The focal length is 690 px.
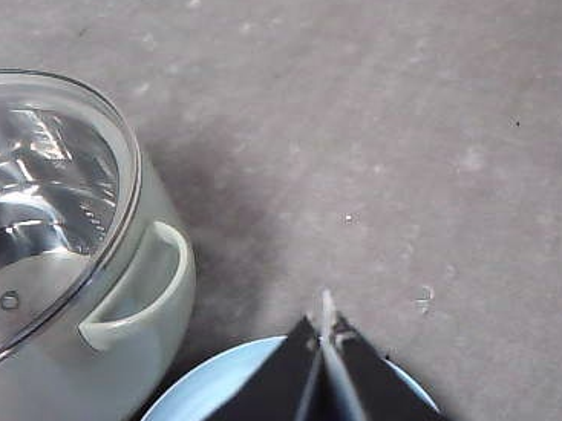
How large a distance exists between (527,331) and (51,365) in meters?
0.284

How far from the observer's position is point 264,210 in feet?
1.765

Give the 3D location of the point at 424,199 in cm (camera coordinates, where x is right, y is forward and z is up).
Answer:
(10.9, 51.9, 0.8)

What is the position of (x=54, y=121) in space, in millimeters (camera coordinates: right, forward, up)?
(-149, 466, 59)

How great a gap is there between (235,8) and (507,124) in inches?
12.62

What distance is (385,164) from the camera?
0.549 meters

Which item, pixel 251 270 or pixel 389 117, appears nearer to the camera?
pixel 251 270

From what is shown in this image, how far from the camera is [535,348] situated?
428mm

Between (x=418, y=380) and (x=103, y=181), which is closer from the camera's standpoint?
(x=418, y=380)

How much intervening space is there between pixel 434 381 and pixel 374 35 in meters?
0.359

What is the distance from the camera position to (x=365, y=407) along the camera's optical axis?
0.302 ft

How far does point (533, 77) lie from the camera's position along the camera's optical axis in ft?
1.915

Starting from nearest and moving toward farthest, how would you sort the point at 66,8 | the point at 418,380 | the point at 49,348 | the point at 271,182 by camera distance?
the point at 49,348 < the point at 418,380 < the point at 271,182 < the point at 66,8

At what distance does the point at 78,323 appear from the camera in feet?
1.142

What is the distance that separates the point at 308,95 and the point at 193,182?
13.4cm

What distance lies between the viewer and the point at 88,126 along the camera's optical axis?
449 mm

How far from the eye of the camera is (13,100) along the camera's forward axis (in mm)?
468

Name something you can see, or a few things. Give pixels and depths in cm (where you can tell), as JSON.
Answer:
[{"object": "dark grey table", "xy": [512, 94], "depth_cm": 57.5}, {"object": "light blue plate", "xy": [209, 401]}, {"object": "steamer", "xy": [100, 355], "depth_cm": 36.7}]
